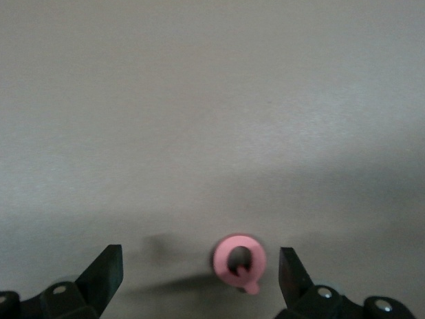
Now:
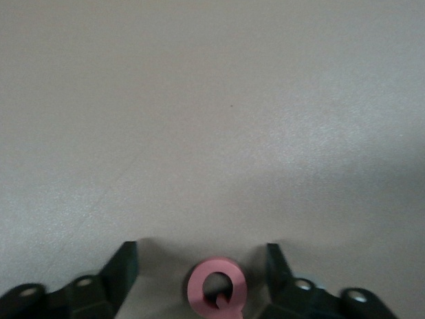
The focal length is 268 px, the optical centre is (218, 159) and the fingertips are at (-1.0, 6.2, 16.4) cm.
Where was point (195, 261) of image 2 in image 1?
[220, 236]
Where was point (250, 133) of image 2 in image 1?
[282, 129]
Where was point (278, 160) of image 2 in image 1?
[302, 156]
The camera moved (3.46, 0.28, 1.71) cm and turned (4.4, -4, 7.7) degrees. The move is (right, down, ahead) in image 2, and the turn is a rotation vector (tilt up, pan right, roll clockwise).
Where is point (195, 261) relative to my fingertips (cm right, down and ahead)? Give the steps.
In image 1: (220, 236)
Lens distortion: small
Without the rotation = (220, 236) rotated by (-4.4, 4, -7.7) degrees = (251, 257)
Shift in x = 251 - 195 = 56 px
Pixels from centre = 251 - 218 = 33 px
Depth = (focal length * move right - pixels from centre * move ahead) / shift = (268 * 3.46 - 33 * 1.71) / 56 = (927.28 - 56.43) / 56 = 870.85 / 56 = 15.6 cm
Right of the camera = (x - centre x) * depth / focal length = (195 - 218) * 15.6 / 268 = -1.3 cm
Down from the camera = (y - centre y) * depth / focal length = (261 - 159) * 15.6 / 268 = 5.9 cm
Offset = (right, down, depth) - fingertips = (-1.3, 5.9, 15.6) - (-1.0, 6.2, 16.4) = (-0.3, -0.3, -0.8) cm
Between the fingers? yes
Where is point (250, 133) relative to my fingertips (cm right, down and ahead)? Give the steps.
In image 1: (282, 129)
Lens distortion: small
Without the rotation = (282, 129) rotated by (-4.4, 4, -7.7) degrees = (298, 140)
Shift in x = 298 - 250 = 48 px
Pixels from centre = 298 - 218 = 80 px
Depth = (focal length * move right - pixels from centre * move ahead) / shift = (268 * 3.46 - 80 * 1.71) / 48 = (927.28 - 136.8) / 48 = 790.48 / 48 = 16.5 cm
Right of the camera = (x - centre x) * depth / focal length = (250 - 218) * 16.5 / 268 = 2.0 cm
Down from the camera = (y - centre y) * depth / focal length = (133 - 159) * 16.5 / 268 = -1.6 cm
Offset = (right, down, depth) - fingertips = (2.0, -1.6, 16.5) - (-1.0, 6.2, 16.4) = (3.0, -7.8, 0.1) cm
Between the fingers? no
